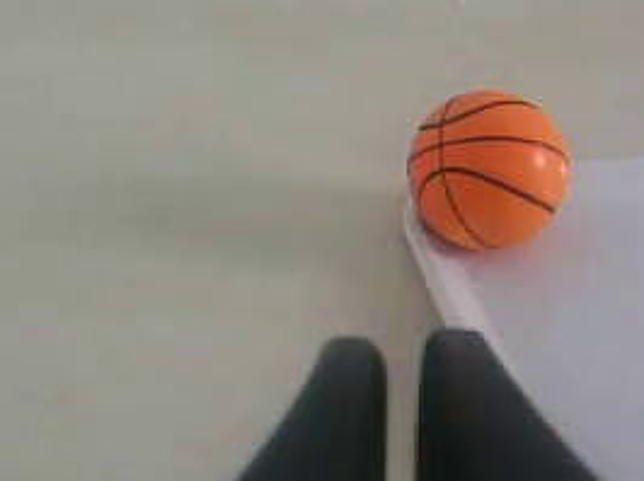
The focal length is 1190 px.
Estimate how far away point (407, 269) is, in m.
0.44
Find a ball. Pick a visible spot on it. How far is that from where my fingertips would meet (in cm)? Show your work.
Where the fingertips would meet: pixel (418, 473), depth ≈ 12.0 cm
Ball: pixel (490, 155), depth ≈ 41.8 cm
Ahead = object depth - fingertip depth = 41.8 - 12.0 = 29.8 cm
Right of the fingertips ≈ 2.9 cm
Down from the fingertips ≈ -3.2 cm
Distance = √(ahead² + right² + down²) = √(29.8² + 2.9² + (-3.2)²) = 30.1 cm
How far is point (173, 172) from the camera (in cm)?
49.5
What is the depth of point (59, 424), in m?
0.37
